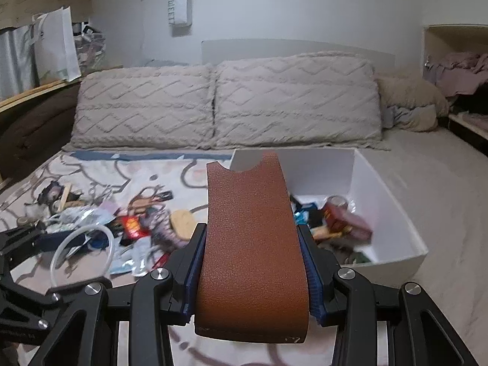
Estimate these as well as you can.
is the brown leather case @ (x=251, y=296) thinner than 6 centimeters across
yes
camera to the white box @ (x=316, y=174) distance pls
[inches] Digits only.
19.4
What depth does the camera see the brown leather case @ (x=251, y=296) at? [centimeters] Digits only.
7.9
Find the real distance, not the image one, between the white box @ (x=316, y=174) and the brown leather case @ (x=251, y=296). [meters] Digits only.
0.440
